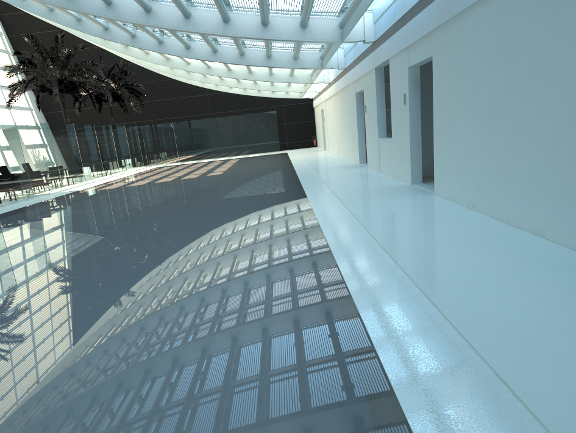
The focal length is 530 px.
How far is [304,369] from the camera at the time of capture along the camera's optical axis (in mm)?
3163

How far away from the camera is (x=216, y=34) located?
14.2m

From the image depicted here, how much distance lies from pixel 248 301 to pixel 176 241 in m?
3.63

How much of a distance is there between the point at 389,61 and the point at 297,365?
11379 millimetres

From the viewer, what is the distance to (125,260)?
7.05 m

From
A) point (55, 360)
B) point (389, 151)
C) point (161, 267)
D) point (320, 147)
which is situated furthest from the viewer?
point (320, 147)

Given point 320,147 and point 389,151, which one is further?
point 320,147

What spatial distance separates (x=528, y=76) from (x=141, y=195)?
12783 millimetres

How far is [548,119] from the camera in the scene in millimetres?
5529

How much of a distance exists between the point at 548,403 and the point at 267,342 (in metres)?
1.86

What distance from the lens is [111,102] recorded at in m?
33.8

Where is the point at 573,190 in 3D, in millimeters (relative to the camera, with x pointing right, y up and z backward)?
(2655, 232, -5086)

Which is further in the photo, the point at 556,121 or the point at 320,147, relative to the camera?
the point at 320,147

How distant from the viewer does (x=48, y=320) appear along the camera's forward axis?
472 centimetres

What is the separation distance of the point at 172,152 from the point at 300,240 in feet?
105

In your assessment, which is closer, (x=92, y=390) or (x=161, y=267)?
(x=92, y=390)

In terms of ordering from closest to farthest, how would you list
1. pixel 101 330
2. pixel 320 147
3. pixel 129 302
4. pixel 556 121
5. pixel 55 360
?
pixel 55 360 → pixel 101 330 → pixel 129 302 → pixel 556 121 → pixel 320 147

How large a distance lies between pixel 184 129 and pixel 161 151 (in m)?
2.23

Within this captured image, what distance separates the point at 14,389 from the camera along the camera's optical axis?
3.30 meters

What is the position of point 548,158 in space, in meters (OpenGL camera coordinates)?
(2.62, 0.56, -5.55)

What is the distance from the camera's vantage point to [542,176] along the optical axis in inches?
223

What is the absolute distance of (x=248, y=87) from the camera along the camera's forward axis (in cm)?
3222

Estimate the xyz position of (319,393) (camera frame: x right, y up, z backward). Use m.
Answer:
(0.17, -0.97, -2.84)
